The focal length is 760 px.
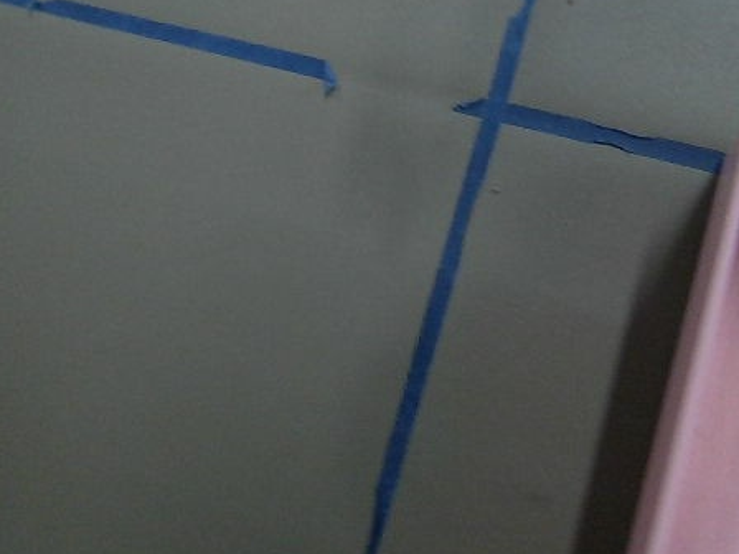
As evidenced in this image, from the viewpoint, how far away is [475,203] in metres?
0.37

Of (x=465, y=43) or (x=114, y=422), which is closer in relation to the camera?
(x=465, y=43)

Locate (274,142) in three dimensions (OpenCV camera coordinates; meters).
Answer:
(-0.049, -0.070, 0.395)

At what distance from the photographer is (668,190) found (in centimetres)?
34.4

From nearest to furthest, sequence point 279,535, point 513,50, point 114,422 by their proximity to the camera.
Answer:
point 513,50 < point 279,535 < point 114,422

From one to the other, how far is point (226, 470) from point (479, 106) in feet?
0.74

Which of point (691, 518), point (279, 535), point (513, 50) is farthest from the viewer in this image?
point (279, 535)

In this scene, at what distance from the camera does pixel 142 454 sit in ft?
1.34

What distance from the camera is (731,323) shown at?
33.3cm

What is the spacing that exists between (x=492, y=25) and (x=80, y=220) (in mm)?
243

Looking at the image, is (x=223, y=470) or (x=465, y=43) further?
(x=223, y=470)

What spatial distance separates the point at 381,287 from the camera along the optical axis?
14.88 inches

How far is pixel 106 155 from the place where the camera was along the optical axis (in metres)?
0.42

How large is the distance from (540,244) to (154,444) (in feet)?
0.74

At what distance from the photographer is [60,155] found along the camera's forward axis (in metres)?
0.43

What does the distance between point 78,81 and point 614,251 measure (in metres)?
0.30

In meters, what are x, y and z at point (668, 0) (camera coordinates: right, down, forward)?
(0.137, -0.127, 0.346)

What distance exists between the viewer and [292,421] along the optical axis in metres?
0.39

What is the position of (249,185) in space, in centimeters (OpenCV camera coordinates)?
(-6.2, -4.8, 39.8)

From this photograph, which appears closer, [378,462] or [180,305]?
[378,462]

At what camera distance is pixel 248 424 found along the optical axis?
395mm

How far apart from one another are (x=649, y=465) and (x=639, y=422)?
0.063ft

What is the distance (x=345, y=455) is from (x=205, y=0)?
0.818 ft
